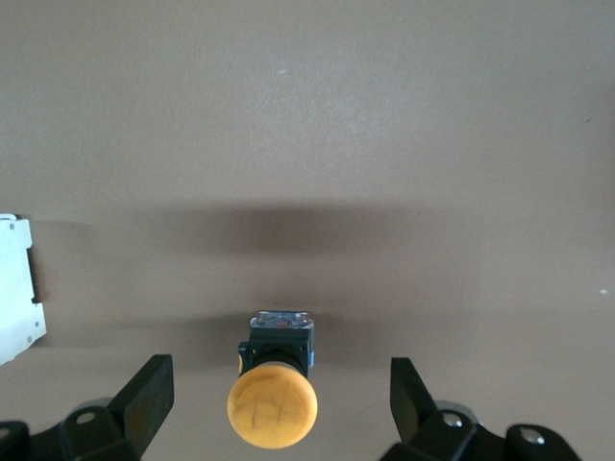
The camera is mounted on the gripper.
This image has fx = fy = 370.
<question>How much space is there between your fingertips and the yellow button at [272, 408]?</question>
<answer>About 18 millimetres straight-line.</answer>
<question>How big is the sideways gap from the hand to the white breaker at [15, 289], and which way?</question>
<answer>Best guess: 156 millimetres left.</answer>
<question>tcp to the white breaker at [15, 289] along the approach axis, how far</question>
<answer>50 millimetres.</answer>
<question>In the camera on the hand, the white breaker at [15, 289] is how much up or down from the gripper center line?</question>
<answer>22 millimetres up.</answer>
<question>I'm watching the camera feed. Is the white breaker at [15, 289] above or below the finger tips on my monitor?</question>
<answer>The white breaker at [15, 289] appears above the finger tips in the camera image.</answer>
